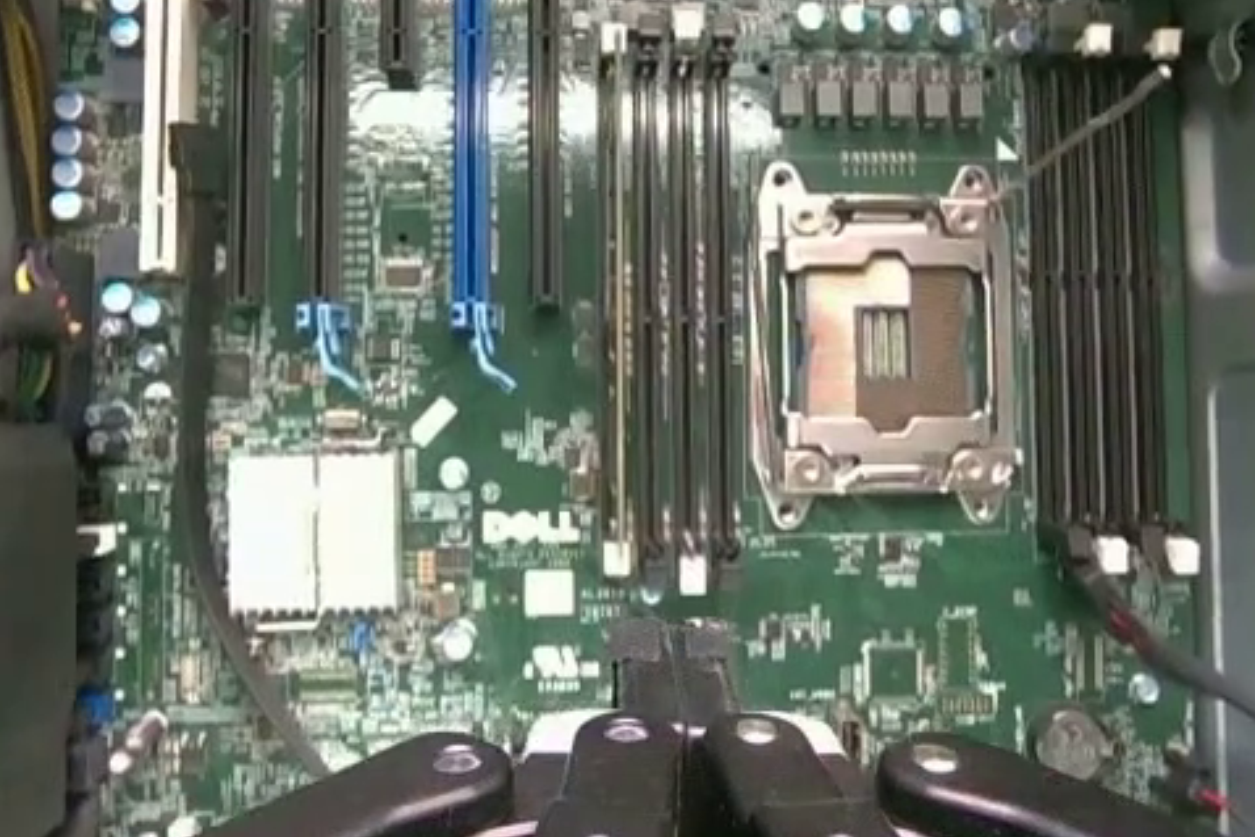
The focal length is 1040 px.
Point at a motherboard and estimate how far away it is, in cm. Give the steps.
Pixel: (655, 289)
Edges: (92, 368), (1179, 303)
Size in pixels = √((1179 - 92)² + (368 - 303)²) = 1089 px
Physical size ≈ 30.9 cm
Distance from the camera = focal length × physical size / size in pixels = 1040 × 30.9 / 1089 = 29.5 cm
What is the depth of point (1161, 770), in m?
0.292
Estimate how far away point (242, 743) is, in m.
0.277
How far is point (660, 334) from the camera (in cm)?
28.9
